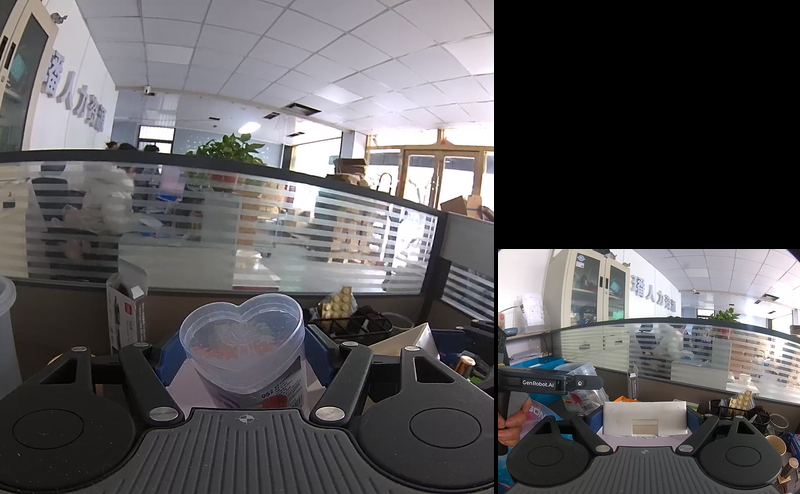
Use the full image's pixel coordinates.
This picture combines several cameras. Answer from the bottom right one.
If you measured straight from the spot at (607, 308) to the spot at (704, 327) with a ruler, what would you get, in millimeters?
1041 millimeters
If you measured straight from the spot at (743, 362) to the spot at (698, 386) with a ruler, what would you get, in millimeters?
167 millimeters
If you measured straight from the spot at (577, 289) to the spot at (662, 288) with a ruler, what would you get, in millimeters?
2812 millimeters
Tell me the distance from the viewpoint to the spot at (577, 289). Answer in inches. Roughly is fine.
33 inches
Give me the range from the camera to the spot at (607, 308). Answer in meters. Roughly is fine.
1.16 meters
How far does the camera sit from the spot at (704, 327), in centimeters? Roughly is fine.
38 centimeters
